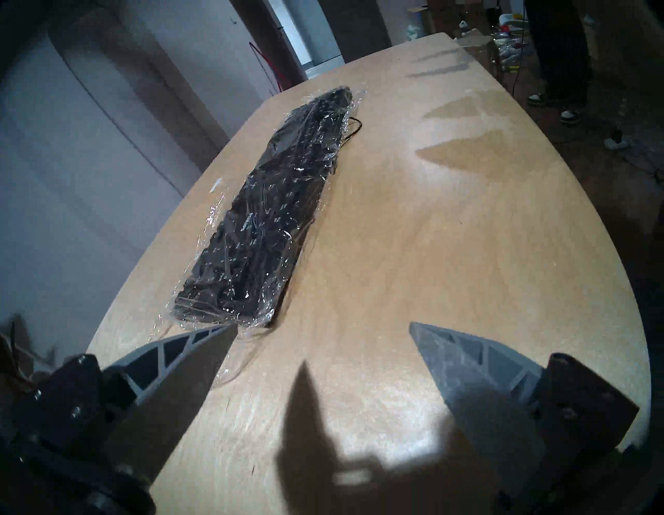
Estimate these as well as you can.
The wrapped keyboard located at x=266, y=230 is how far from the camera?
252 millimetres or so.
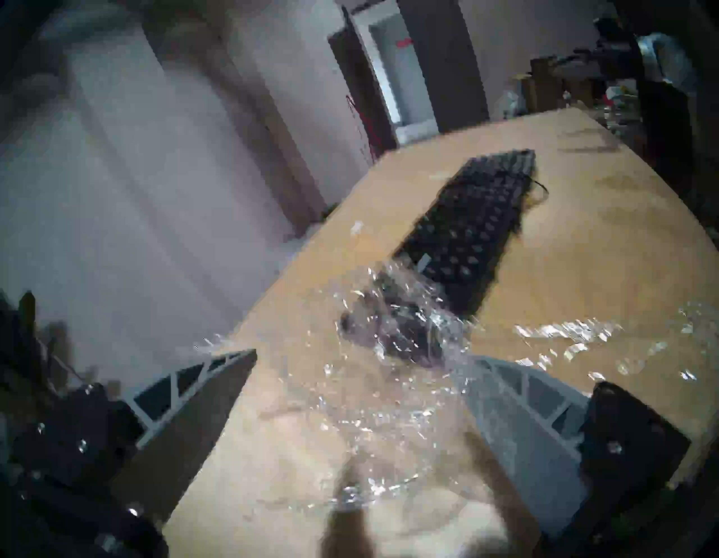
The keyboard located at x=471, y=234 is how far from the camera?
313 millimetres or so.
